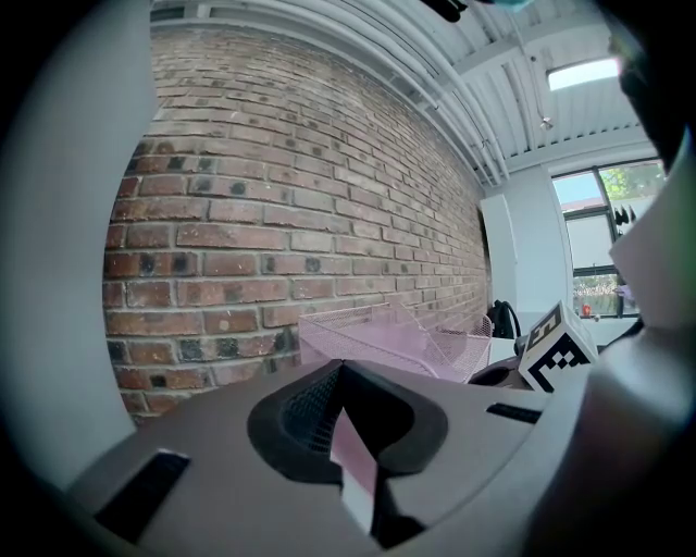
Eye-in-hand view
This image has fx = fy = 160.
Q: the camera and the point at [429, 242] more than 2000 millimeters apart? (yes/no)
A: No
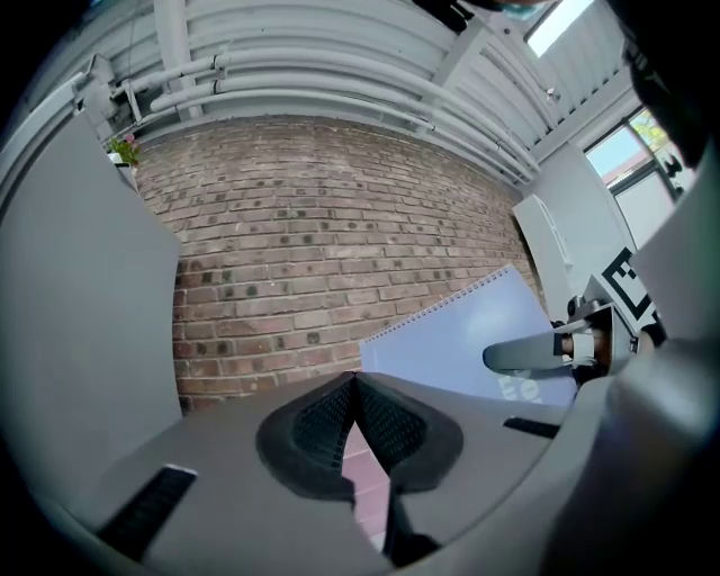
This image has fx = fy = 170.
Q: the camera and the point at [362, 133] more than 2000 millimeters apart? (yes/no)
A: No
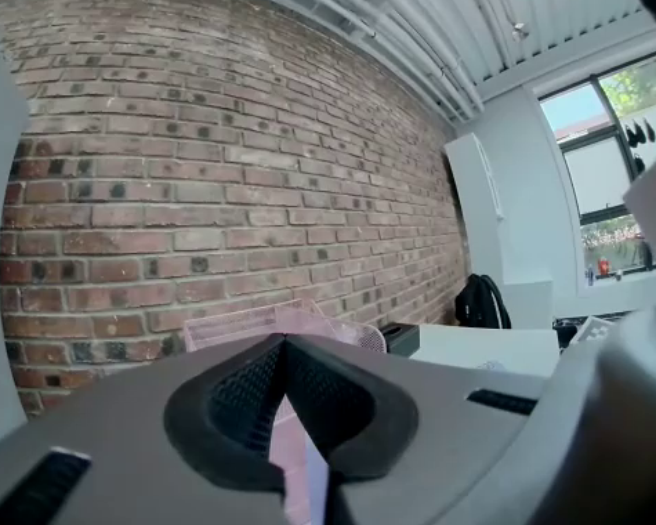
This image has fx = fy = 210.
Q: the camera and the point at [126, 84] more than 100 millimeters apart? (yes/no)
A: Yes
